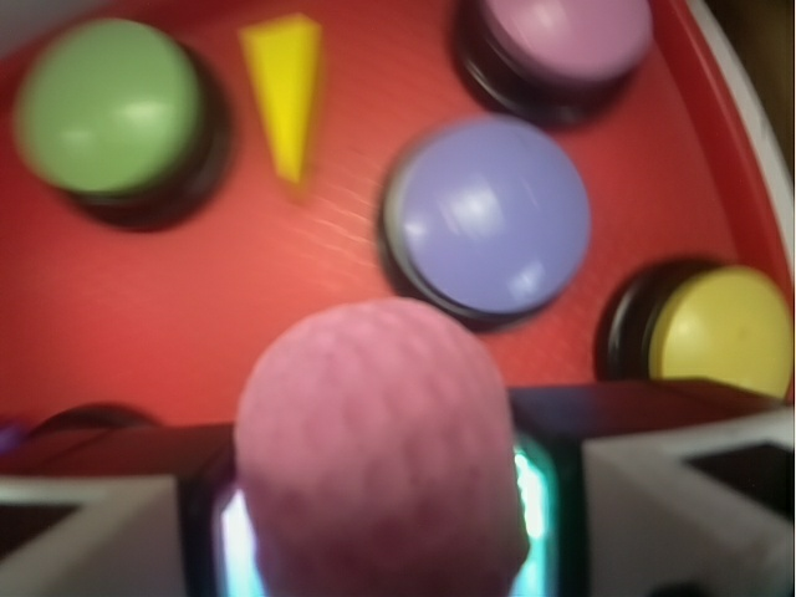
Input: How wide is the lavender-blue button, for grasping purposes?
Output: About 7.3 centimeters
